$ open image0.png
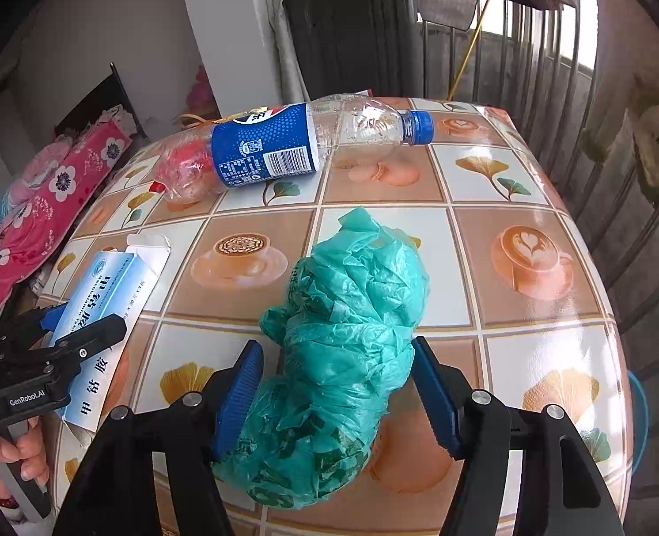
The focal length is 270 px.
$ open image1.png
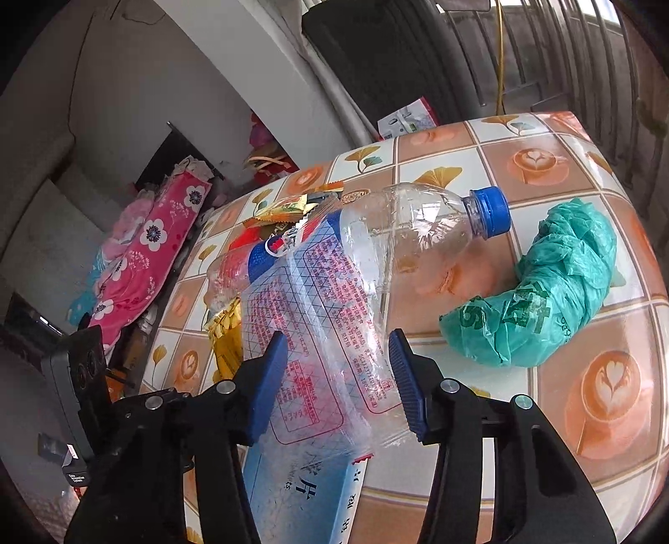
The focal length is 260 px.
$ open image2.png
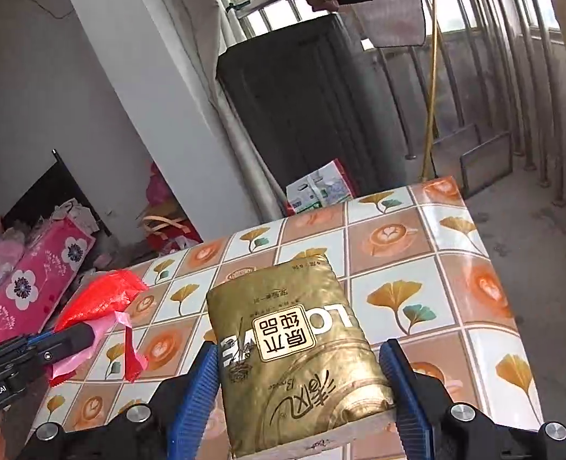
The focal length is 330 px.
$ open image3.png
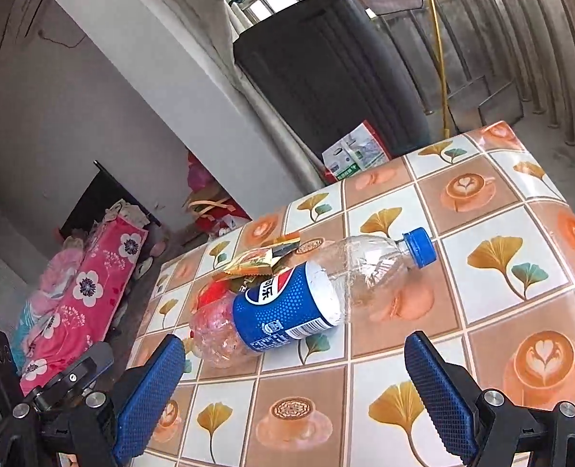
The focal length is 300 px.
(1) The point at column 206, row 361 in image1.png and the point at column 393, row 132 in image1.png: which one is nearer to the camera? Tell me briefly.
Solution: Going with the point at column 206, row 361 in image1.png.
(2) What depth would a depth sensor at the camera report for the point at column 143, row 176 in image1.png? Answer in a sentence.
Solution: The depth is 226.6 centimetres.
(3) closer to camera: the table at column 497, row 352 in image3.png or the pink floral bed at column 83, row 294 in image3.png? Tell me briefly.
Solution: Going with the table.
